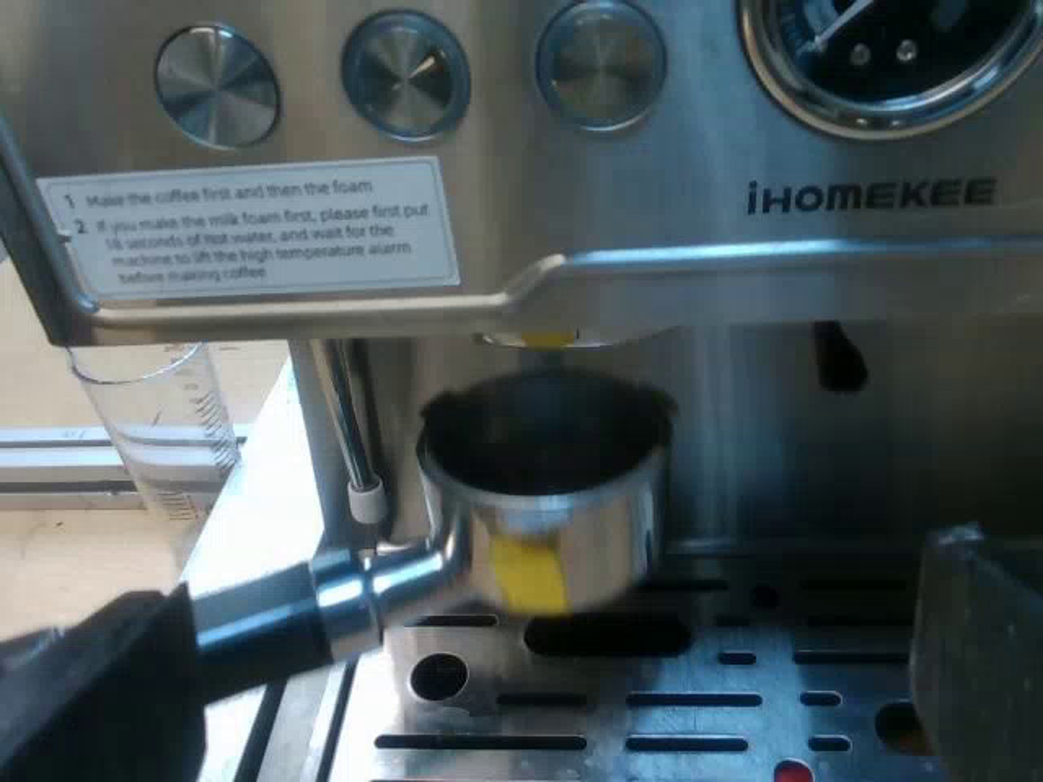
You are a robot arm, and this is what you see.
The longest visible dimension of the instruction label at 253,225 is 7.0 centimeters.
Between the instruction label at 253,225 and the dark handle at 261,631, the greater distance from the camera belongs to the dark handle.
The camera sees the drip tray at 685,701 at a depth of 31.4 centimeters.
